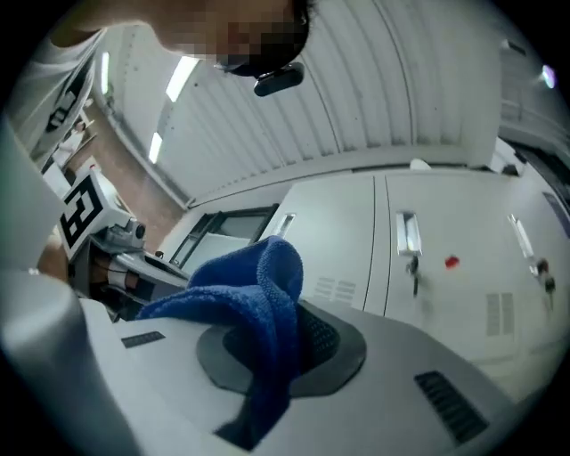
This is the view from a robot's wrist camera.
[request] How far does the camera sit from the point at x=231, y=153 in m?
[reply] 1.86 m or so.
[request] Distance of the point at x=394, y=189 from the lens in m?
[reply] Roughly 0.27 m from the viewpoint.
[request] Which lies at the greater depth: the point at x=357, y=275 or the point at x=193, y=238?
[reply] The point at x=193, y=238, it's more distant.
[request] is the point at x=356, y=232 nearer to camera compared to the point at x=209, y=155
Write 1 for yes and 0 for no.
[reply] 1
